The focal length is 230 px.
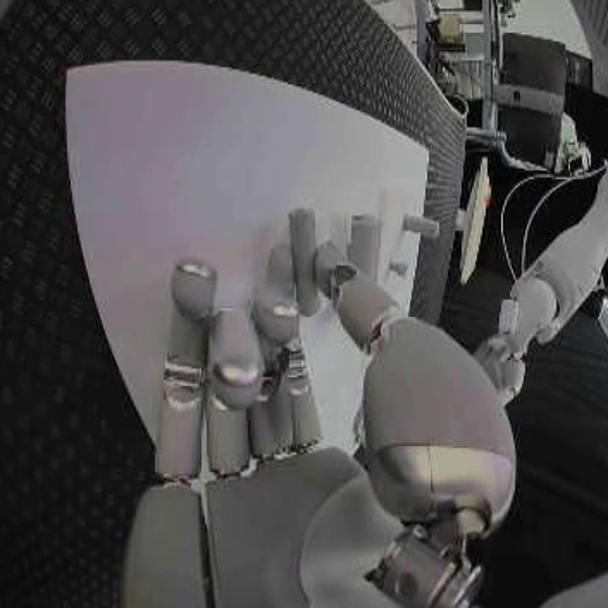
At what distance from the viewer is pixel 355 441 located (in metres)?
0.34

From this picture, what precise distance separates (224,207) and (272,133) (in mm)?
46

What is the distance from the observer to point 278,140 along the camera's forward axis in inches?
4.92

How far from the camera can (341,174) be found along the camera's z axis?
0.17 m

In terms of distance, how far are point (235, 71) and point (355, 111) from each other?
110 millimetres

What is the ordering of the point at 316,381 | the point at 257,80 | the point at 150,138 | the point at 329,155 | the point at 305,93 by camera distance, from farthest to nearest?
the point at 316,381 > the point at 329,155 > the point at 305,93 > the point at 257,80 > the point at 150,138

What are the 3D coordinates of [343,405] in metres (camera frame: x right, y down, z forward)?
(0.049, 0.102, 0.274)

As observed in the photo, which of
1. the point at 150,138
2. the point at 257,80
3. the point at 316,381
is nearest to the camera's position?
the point at 150,138

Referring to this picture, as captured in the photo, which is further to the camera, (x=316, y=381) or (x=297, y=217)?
(x=316, y=381)

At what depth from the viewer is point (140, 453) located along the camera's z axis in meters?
0.11

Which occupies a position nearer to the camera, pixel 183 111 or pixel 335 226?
pixel 183 111

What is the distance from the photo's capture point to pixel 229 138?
105 mm

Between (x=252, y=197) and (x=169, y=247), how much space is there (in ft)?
0.16

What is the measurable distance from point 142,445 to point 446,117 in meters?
0.58

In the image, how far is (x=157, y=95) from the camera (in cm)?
7.5

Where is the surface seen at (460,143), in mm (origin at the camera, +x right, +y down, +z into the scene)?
(411, -352, 475)

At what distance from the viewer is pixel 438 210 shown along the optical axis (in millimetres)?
411

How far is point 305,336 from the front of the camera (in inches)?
7.30

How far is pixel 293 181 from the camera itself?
0.14 metres

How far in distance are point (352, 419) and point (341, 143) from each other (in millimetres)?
277

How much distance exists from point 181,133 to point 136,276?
0.06 m

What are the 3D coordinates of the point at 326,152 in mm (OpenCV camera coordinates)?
(15, -88, 154)
